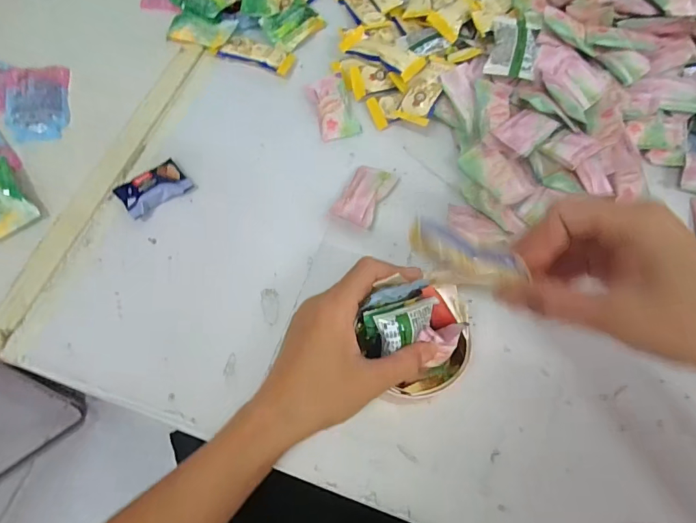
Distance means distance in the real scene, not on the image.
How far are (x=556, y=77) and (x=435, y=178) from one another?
150 millimetres

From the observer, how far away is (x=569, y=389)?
12.87 inches

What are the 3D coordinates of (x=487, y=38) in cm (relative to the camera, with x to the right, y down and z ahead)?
(13.4, -21.4, 41.1)

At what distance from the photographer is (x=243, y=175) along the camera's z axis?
1.259 ft

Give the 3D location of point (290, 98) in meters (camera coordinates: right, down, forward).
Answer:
(-0.057, -0.161, 0.424)

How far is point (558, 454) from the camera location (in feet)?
1.02

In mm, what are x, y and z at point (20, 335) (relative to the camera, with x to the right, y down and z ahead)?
(-247, 55, 323)

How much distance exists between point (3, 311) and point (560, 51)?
1.739ft

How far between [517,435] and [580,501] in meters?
0.06

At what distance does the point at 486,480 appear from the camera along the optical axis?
29.8 cm

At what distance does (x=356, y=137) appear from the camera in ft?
1.33

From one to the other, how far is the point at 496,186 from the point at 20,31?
0.51 m

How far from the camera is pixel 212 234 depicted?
1.186 ft

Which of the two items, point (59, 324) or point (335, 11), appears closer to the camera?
point (59, 324)

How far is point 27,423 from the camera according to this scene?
1.08 metres

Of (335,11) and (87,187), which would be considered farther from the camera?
(335,11)

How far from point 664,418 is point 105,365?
0.42 metres

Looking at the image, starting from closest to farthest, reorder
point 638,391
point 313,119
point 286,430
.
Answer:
point 286,430
point 638,391
point 313,119

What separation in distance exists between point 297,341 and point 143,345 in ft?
0.46

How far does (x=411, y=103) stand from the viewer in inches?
15.34

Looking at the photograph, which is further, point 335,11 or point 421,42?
point 335,11

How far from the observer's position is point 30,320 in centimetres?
32.7

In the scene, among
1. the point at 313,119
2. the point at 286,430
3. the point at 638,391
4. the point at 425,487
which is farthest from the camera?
the point at 313,119
